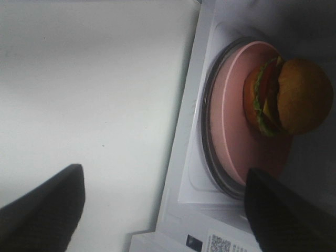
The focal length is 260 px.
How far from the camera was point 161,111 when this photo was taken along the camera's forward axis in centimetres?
35.3

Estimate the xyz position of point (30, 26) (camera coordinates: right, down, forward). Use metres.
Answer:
(-0.129, -0.084, 0.249)

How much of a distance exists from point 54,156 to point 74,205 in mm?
176

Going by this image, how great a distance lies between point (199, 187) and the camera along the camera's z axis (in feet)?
1.13

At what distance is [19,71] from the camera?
0.796 feet

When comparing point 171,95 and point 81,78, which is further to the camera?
point 171,95

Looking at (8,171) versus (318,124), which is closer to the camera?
(8,171)

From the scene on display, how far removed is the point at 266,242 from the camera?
101 millimetres

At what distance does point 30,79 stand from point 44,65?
20 millimetres

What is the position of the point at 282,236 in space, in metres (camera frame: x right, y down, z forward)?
(0.039, 0.041, 0.090)

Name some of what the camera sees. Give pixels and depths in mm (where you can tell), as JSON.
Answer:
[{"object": "glass turntable", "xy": [207, 157]}, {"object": "plate", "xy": [231, 131], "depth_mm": 372}]

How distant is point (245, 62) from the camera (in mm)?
386

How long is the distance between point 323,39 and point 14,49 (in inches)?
17.93

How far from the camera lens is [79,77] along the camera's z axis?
280 millimetres

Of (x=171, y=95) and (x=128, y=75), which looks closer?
(x=128, y=75)

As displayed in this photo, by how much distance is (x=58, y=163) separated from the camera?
26.6 centimetres

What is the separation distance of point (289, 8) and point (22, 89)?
38.3cm

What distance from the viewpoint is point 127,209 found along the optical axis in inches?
12.63
